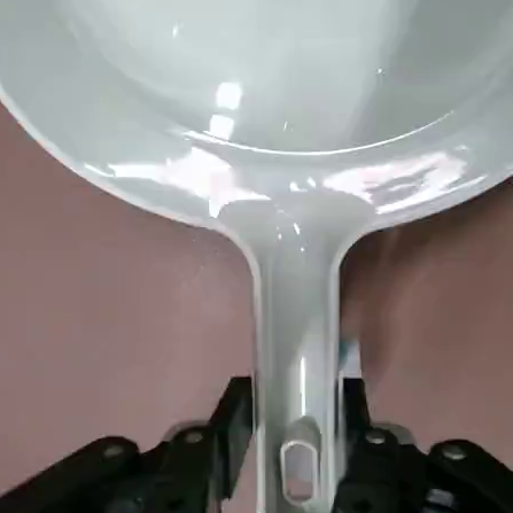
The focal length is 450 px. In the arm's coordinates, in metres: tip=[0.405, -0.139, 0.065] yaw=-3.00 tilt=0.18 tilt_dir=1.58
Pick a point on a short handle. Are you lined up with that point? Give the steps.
Short handle: pixel (297, 354)
Going straight down, the gripper lands at: (298, 400)
Error right in the picture ≈ 0.001 m
Error up in the picture ≈ 0.023 m
Picture right, in the arm's axes = (cos(yaw), sin(yaw)) = (cos(-3.00), sin(-3.00)) = (-0.990, -0.141)
Picture up, in the arm's axes = (-sin(yaw), cos(yaw)) = (0.141, -0.990)
Move = error right × picture right + error up × picture up = 0.001 × (-0.990, -0.141) + 0.023 × (0.141, -0.990) = (0.002, -0.023) m
New position = tip + move = (0.405, -0.139) + (0.002, -0.023) = (0.407, -0.162) m
Length of the move = √(0.002² + (-0.023)²) = 0.023 m
Lined up (within 0.02 m)? 0.023 ≥ 0.02, so no
